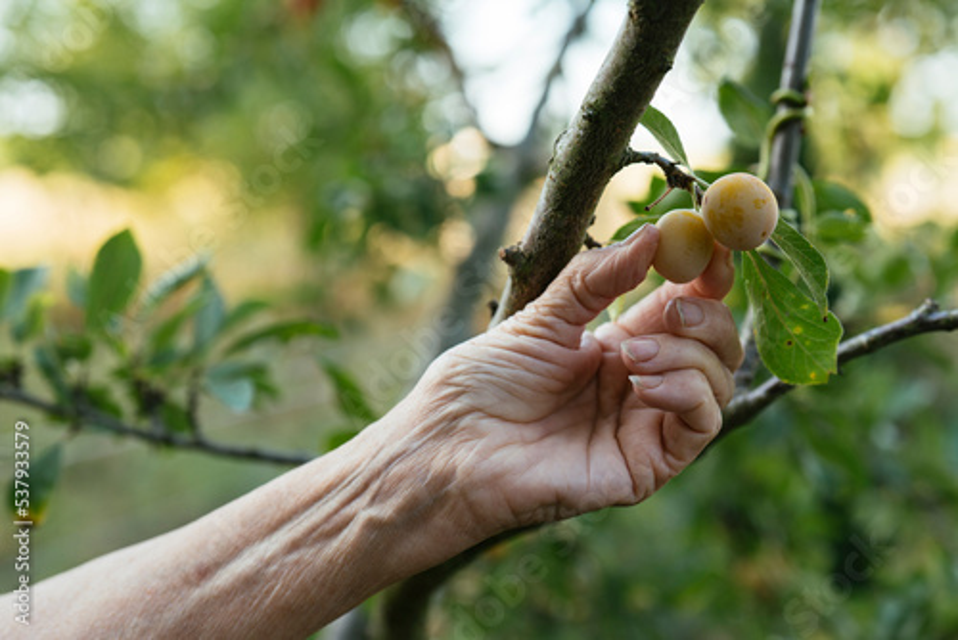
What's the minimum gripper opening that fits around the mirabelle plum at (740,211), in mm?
The mirabelle plum at (740,211): about 30mm.

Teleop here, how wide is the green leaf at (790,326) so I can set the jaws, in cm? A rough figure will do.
About 3cm across.

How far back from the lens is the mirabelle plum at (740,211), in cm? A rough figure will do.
39cm or so.

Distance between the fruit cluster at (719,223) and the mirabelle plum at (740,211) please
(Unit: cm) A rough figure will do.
Approximately 1cm.

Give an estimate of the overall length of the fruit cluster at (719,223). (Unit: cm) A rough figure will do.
Roughly 5cm.

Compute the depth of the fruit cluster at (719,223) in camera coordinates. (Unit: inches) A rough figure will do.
15in or so.

